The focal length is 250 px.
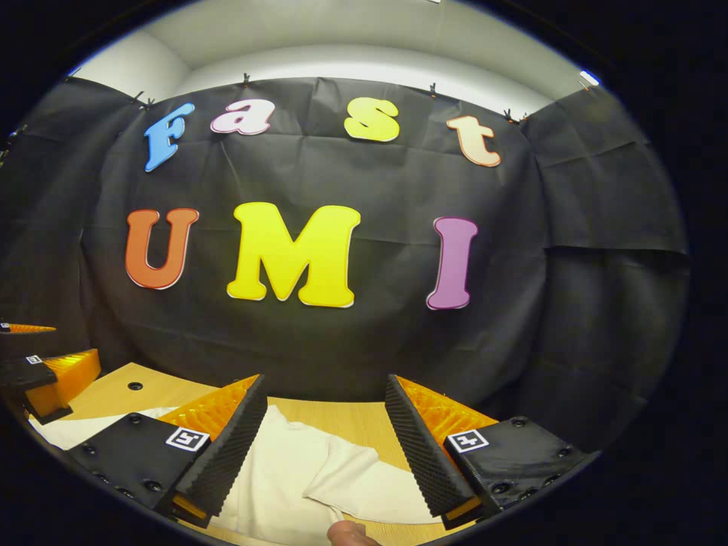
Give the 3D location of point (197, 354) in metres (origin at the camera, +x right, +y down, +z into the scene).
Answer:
(-0.531, 0.304, 0.609)

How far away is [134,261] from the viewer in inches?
21.71

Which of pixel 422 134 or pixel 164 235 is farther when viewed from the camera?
pixel 422 134

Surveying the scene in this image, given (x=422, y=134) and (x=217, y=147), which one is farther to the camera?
(x=422, y=134)

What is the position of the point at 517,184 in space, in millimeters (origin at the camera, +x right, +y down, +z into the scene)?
(643, -404, 784)

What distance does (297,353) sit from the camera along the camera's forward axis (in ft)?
2.21

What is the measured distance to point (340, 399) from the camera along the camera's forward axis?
70.3cm

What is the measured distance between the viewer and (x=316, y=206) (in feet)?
2.25

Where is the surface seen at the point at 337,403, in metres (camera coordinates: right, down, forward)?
(-0.067, 0.468, 0.661)

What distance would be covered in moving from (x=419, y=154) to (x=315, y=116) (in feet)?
1.35

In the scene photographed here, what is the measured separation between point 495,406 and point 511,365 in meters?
0.23

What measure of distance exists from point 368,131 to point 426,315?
0.75m

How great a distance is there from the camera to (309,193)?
686 millimetres

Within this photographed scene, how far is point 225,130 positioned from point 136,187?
1.394 feet

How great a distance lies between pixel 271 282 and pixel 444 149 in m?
0.82

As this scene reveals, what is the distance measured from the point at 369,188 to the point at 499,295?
604 millimetres

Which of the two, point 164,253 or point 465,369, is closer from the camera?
point 164,253

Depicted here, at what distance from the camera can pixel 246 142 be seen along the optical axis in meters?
0.65

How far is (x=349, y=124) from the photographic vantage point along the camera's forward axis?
0.73 m

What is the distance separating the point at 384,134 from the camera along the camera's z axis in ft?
2.48

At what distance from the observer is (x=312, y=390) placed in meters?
0.69
